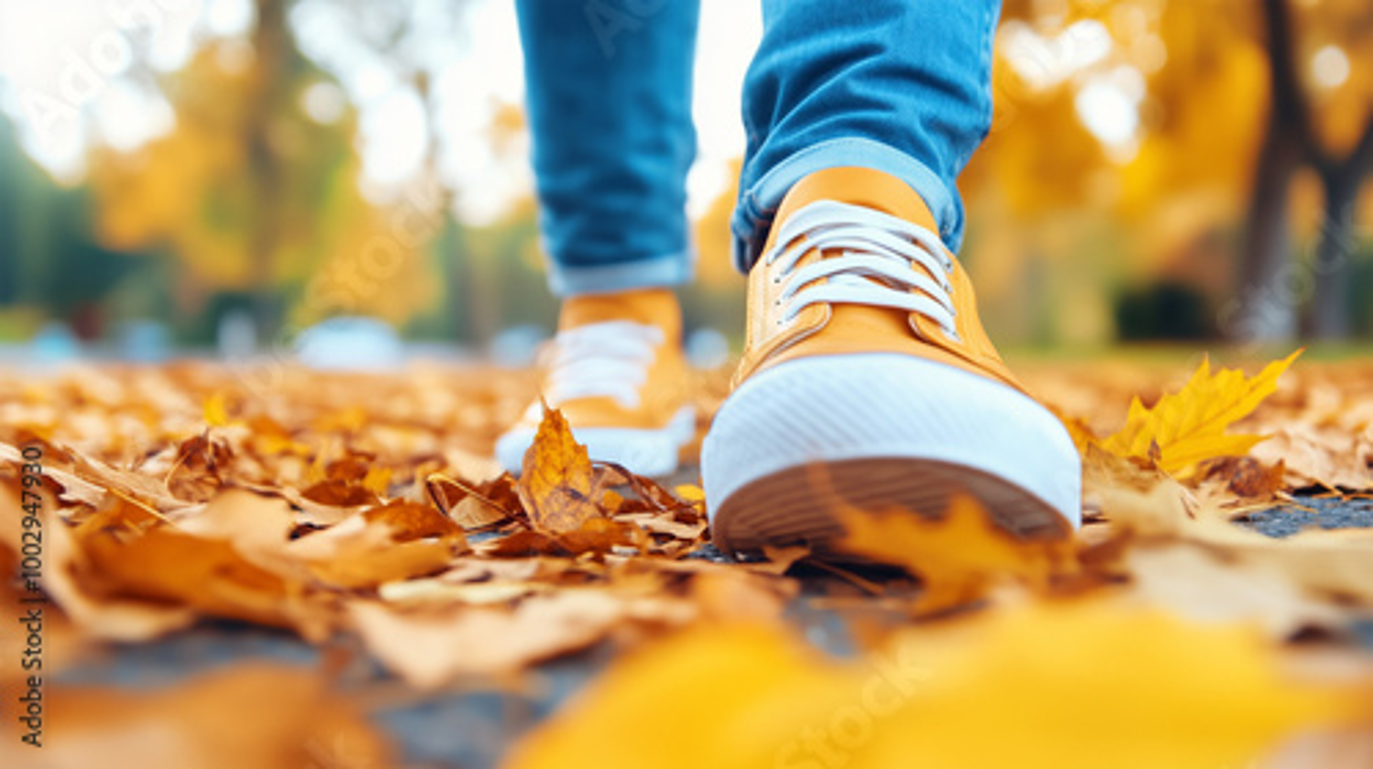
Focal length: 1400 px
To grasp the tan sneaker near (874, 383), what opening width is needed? Approximately 96 millimeters.
